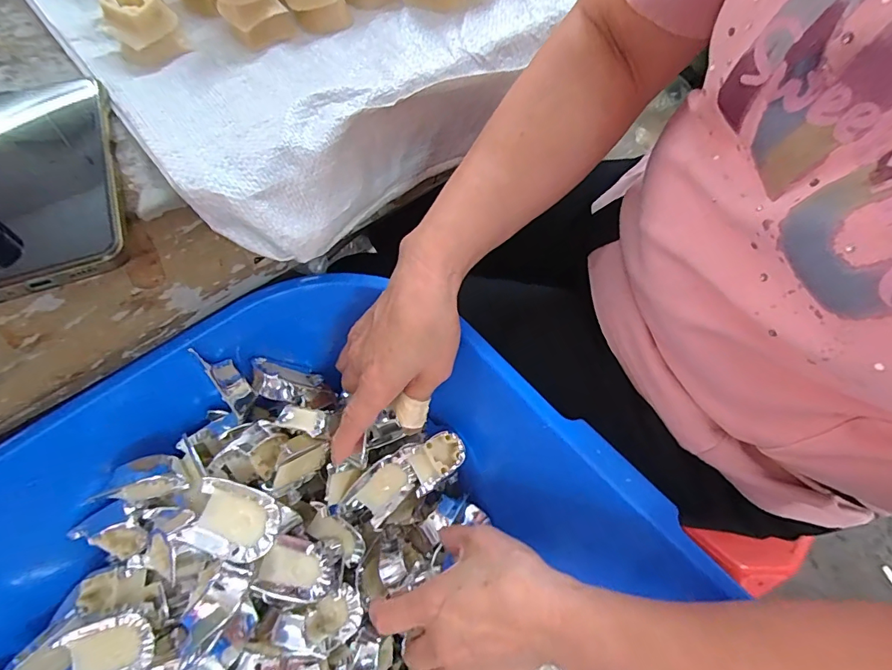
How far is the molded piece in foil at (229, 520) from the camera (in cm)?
27.5
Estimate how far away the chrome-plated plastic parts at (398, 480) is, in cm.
33.8
